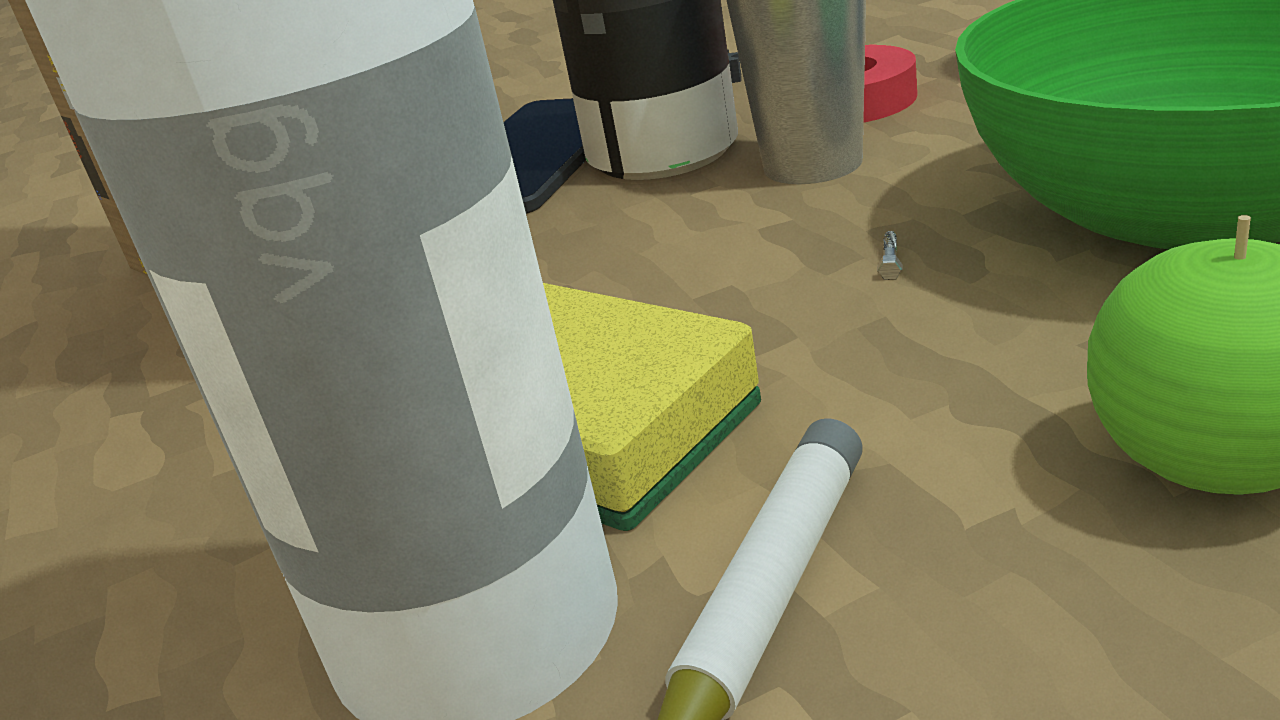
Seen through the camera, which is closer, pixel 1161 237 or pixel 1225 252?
pixel 1225 252

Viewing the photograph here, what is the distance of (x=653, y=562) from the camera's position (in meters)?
0.292

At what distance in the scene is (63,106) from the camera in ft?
1.634

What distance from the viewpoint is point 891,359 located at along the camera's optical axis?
1.168 ft

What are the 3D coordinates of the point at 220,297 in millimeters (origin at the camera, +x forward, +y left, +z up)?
(196, 75, 11)

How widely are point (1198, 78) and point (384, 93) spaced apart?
38.3 cm

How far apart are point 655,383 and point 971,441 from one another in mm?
92

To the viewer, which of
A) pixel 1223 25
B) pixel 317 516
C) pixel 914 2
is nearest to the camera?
pixel 317 516

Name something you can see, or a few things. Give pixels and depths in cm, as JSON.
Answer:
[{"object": "bolt", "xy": [889, 258], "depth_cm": 39.9}]

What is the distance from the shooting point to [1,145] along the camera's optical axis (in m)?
0.817

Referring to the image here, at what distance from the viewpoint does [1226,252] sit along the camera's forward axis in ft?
0.853

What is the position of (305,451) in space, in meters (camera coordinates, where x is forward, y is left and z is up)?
(0.212, 0.065, -0.018)

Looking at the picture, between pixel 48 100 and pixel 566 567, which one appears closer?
pixel 566 567

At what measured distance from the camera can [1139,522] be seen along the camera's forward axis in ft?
0.895

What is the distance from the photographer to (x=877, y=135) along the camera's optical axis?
52.7 cm

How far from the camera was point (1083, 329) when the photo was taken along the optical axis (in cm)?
35.2

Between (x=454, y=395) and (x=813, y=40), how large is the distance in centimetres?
29.7
